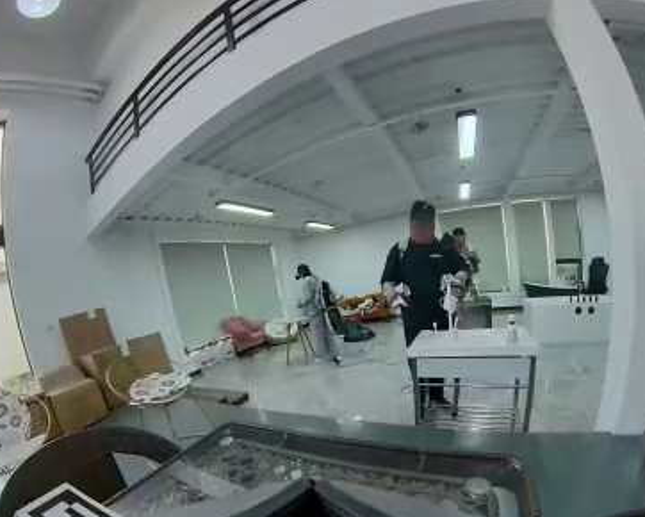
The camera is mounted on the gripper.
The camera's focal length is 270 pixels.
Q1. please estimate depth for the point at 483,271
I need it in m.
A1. 5.260 metres

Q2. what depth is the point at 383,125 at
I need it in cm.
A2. 275.3 centimetres

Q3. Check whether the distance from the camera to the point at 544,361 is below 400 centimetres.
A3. yes

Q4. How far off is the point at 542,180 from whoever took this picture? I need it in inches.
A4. 169.0 inches

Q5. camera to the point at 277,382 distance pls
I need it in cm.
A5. 316.6 centimetres

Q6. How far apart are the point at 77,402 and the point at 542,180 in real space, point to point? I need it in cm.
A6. 741.1 centimetres

